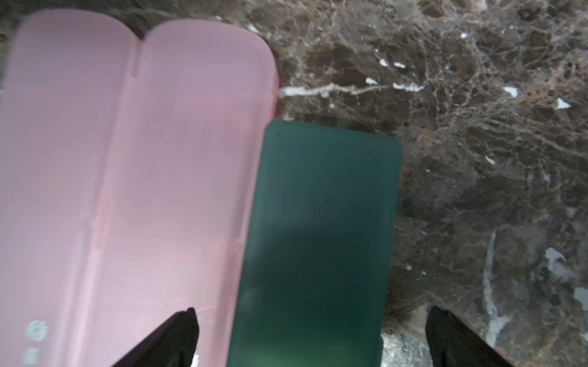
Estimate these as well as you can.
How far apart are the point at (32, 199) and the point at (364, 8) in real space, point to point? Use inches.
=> About 8.6 inches, straight-line.
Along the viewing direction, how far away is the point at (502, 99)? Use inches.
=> 5.1 inches.
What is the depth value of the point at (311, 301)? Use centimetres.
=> Roughly 10.8 centimetres from the viewpoint.
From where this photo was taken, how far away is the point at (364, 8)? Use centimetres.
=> Roughly 14.3 centimetres.
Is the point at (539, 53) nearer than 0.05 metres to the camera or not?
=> No.
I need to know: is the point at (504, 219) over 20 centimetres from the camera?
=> No.
